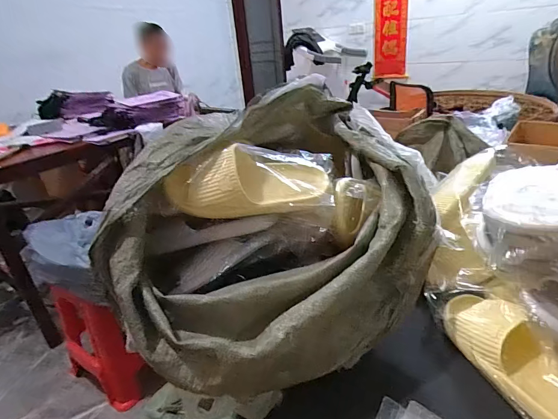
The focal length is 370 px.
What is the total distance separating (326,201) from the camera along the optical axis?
0.536 m

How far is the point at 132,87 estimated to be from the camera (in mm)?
2308

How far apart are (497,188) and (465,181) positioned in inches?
2.86

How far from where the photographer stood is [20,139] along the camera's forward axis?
64.37 inches

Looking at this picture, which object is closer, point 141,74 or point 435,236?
point 435,236

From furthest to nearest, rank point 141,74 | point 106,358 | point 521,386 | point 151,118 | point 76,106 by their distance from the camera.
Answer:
1. point 141,74
2. point 76,106
3. point 151,118
4. point 106,358
5. point 521,386

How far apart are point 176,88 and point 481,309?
2.446 m

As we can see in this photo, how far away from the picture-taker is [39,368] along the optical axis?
5.598 ft

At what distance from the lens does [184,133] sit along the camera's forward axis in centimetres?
60.2

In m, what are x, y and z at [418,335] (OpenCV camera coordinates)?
(0.210, 0.190, 0.555)

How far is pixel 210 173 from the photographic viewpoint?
0.530 metres

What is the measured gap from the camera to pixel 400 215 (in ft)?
1.751

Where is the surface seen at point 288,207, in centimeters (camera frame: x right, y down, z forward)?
(1.4, -0.3, 54.2)

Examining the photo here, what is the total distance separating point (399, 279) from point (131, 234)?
0.398 m

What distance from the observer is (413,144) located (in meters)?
1.557

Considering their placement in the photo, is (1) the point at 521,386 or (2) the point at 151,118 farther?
(2) the point at 151,118

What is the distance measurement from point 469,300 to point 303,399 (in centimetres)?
30.7

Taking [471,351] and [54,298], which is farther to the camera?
[54,298]

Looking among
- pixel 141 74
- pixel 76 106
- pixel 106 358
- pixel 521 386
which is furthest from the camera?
pixel 141 74

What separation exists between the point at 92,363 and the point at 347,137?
4.228ft

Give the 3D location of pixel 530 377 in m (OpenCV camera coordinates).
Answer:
(0.315, 0.211, 0.462)

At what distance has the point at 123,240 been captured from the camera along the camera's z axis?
49.8cm

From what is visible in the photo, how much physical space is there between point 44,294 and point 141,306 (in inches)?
51.50
